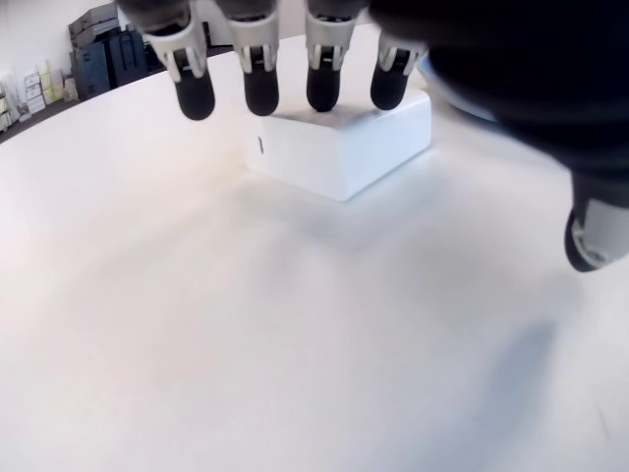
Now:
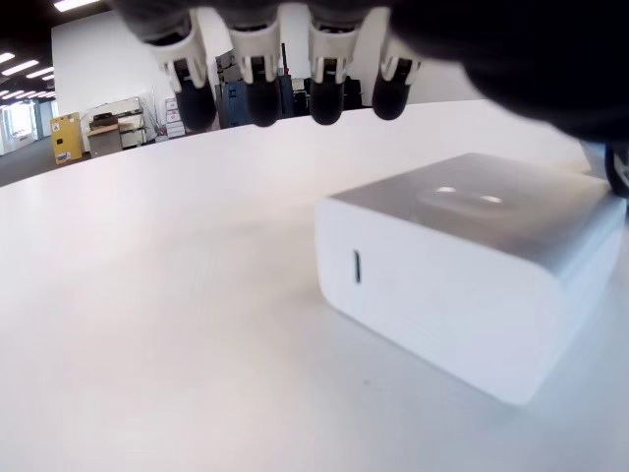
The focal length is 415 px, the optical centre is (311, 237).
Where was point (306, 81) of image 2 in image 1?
hidden
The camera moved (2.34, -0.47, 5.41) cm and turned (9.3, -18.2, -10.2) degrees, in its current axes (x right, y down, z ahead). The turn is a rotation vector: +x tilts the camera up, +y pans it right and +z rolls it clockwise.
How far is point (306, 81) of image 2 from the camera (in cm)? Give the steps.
Same point in image 1: hidden, so can't triangulate
Estimated depth ≈ 627.6 cm
